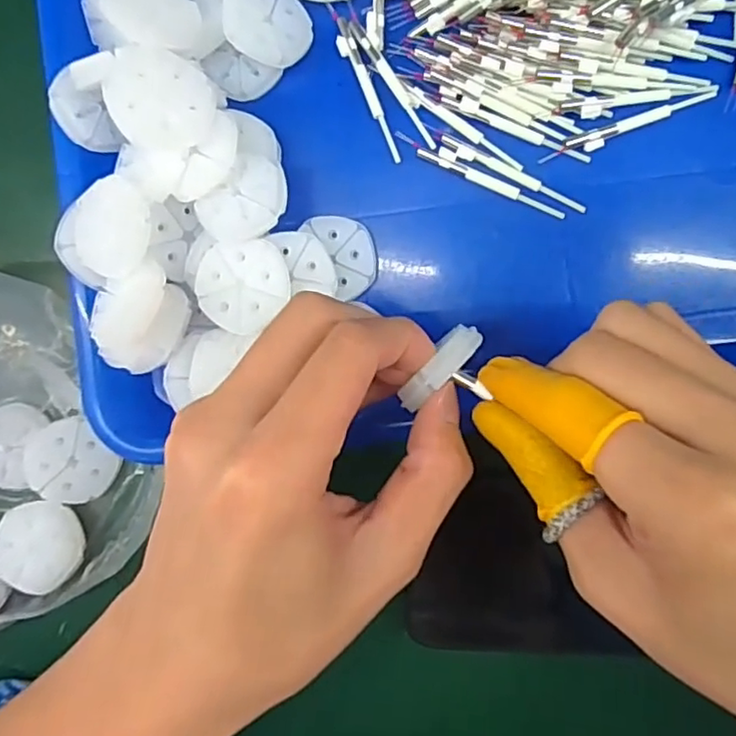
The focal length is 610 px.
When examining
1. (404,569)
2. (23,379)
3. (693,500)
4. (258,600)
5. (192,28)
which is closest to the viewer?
(693,500)

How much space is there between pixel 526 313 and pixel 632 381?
0.10 m

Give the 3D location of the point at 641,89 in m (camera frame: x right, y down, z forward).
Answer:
(0.115, -0.118, 0.234)

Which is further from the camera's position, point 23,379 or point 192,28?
point 23,379

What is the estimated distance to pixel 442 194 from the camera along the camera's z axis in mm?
260

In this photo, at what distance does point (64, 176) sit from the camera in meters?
0.26

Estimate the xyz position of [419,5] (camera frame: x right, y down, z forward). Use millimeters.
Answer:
(22, -160, 247)

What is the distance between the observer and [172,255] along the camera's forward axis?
26.4 centimetres

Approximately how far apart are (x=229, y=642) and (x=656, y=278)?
0.688ft

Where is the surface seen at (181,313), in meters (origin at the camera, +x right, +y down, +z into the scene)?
(-0.074, -0.024, 0.252)

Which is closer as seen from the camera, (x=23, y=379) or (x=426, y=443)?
(x=426, y=443)

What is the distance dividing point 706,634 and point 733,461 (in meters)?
0.05

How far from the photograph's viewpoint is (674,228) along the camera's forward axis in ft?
0.82

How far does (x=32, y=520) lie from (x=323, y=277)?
0.17 m

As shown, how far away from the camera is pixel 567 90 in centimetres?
23.7

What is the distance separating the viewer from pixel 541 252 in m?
0.26

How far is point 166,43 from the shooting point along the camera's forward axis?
23.4 cm

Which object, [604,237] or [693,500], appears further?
[604,237]

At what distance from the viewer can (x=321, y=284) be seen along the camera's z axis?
259 mm

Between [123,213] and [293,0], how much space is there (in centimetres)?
11.9

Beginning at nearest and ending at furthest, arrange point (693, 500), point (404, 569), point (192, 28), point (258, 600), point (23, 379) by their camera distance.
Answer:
point (693, 500) < point (258, 600) < point (404, 569) < point (192, 28) < point (23, 379)

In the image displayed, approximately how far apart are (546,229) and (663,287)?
0.06m

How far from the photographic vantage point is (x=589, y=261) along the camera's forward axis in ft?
0.84
